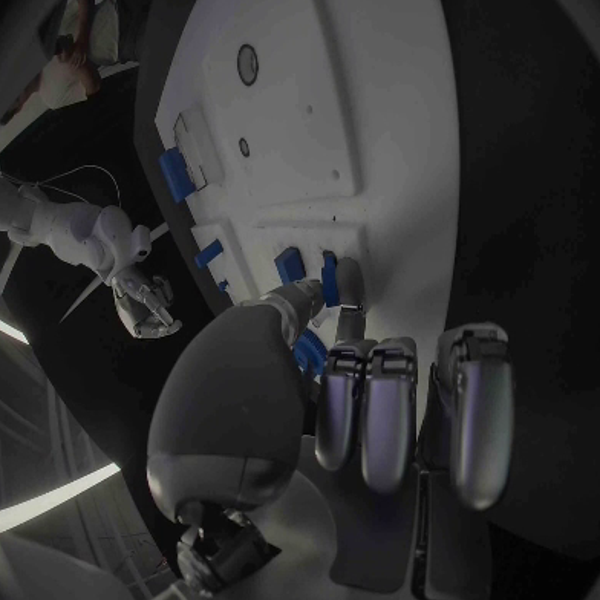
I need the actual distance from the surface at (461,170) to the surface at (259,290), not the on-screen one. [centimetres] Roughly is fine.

25 cm

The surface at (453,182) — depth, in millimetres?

72 mm

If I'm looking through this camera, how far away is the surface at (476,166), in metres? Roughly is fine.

0.06 m

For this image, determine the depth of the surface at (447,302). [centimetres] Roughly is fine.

10 cm

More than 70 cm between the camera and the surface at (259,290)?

No

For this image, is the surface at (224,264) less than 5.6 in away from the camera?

No

